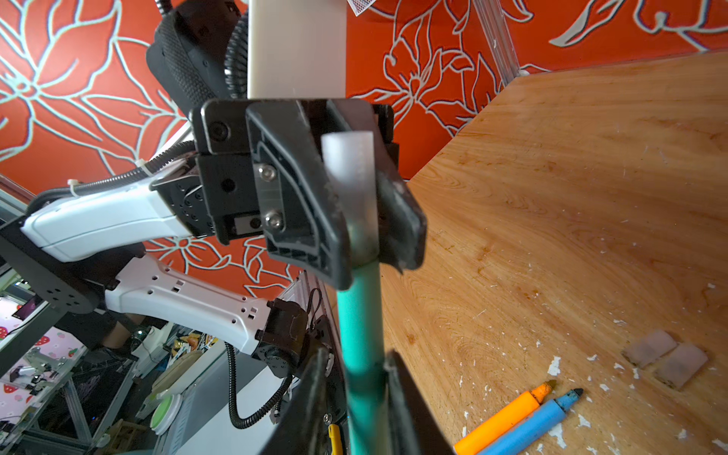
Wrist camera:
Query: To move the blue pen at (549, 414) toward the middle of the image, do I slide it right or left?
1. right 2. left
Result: 2. left
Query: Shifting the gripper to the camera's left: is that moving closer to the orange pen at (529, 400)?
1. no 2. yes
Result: 1. no
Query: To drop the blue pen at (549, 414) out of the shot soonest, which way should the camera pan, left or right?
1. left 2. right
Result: 1. left
